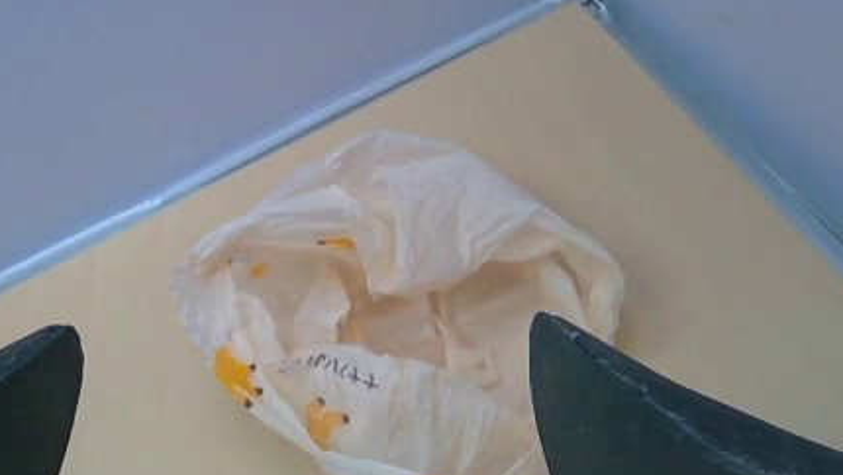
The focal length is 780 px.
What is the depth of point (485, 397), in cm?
47.9
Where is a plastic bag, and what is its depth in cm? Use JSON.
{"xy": [361, 309], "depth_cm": 58.0}
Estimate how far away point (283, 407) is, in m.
0.488
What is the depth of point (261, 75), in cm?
82.8
